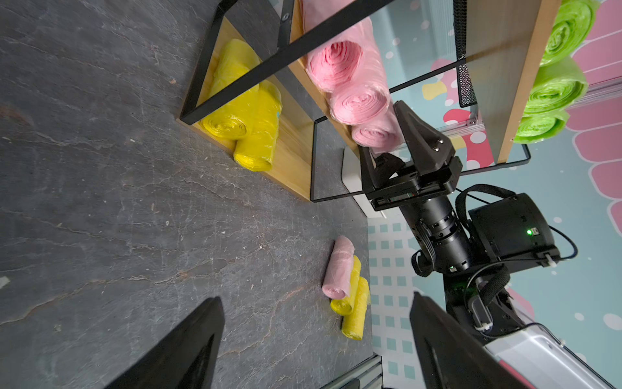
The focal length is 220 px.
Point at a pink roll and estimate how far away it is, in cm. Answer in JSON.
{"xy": [335, 288], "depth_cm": 44.9}
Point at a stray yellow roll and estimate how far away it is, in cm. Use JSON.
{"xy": [353, 324], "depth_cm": 49.2}
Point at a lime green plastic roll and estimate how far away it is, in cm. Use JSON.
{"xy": [567, 45], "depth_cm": 18.7}
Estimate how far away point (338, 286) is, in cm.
44.7
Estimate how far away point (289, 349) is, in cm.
35.6
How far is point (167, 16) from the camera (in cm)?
27.3
